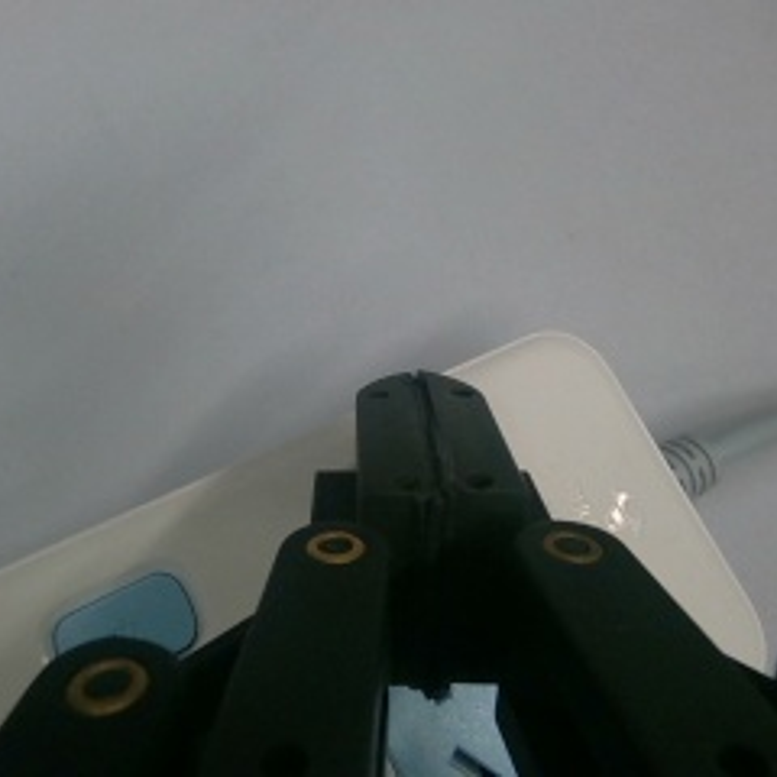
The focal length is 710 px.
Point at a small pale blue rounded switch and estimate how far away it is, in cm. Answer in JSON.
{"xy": [147, 610], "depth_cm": 10.1}
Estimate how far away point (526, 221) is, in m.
0.171
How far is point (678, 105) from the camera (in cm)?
19.4
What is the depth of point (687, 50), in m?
0.201
